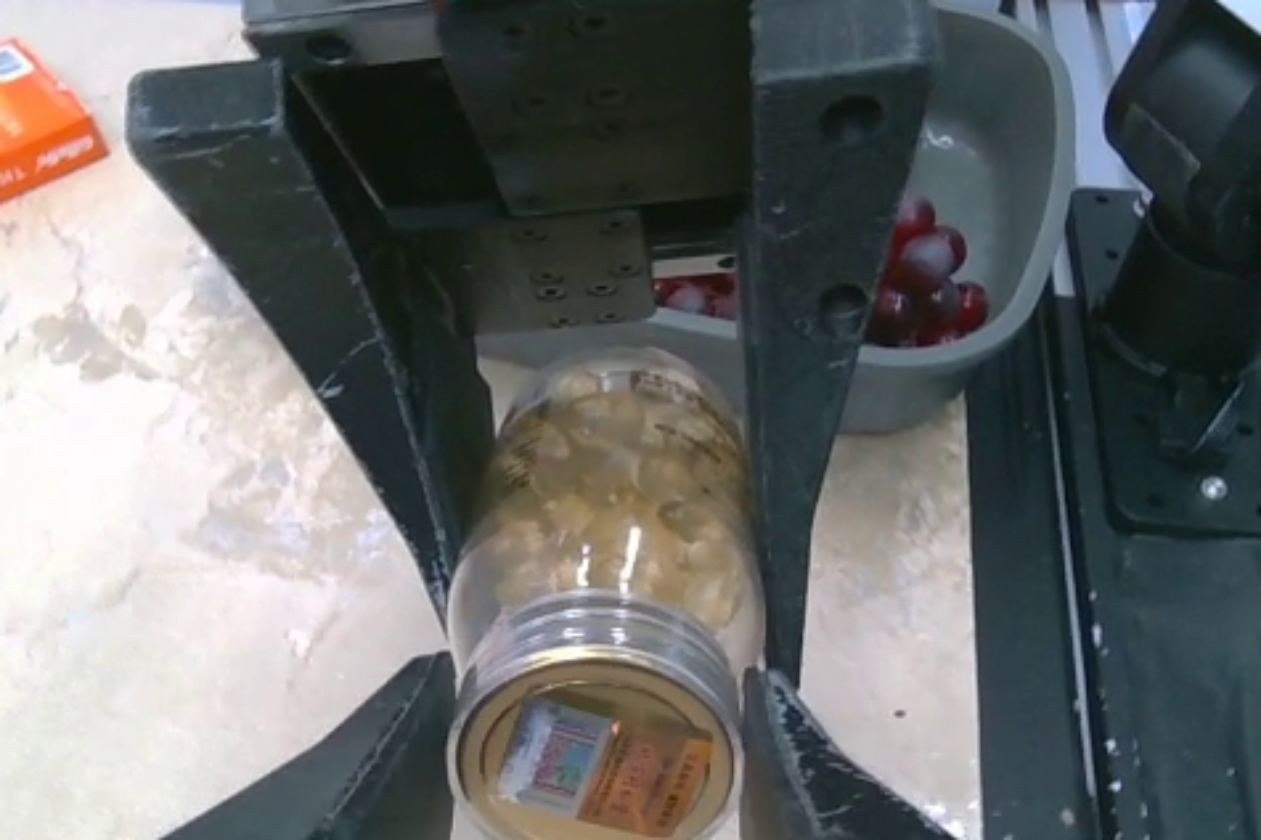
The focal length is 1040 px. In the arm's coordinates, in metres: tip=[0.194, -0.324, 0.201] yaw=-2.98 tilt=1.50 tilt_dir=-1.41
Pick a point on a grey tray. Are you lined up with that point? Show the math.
Grey tray: at (997, 155)
Where the gripper would land if it went straight down: (601, 698)
Error right in the picture ≈ 0.169 m
Error up in the picture ≈ 0.377 m
Picture right, in the arm's axes = (cos(yaw), sin(yaw)) = (cos(-2.98), sin(-2.98)) = (-0.987, -0.161)
Picture up, in the arm's axes = (-sin(yaw), cos(yaw)) = (0.161, -0.987)
Move = error right * picture right + error up * picture up = 0.169 * (-0.987, -0.161) + 0.377 * (0.161, -0.987) = (-0.106, -0.399) m
Target = tip + move = (0.194, -0.324) + (-0.106, -0.399) = (0.088, -0.723) m
Distance to move = sqrt((-0.106)^2 + (-0.399)^2) = 0.413 m
Lined up (within 0.02 m)? 0.413 >= 0.02, so no
